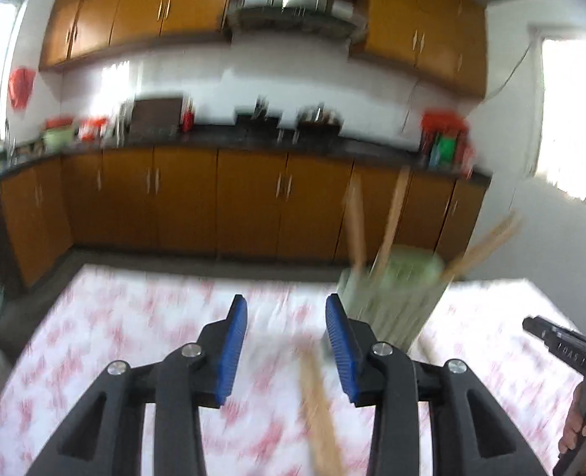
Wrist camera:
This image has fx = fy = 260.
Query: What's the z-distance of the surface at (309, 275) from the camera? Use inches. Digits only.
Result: 62.8
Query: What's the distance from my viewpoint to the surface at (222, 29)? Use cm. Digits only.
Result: 114.9
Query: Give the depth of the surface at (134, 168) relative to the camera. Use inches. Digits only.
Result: 49.3
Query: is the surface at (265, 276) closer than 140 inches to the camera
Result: Yep
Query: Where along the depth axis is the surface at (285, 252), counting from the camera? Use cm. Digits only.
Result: 161.0
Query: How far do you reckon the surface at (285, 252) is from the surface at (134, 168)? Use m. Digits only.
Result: 1.070
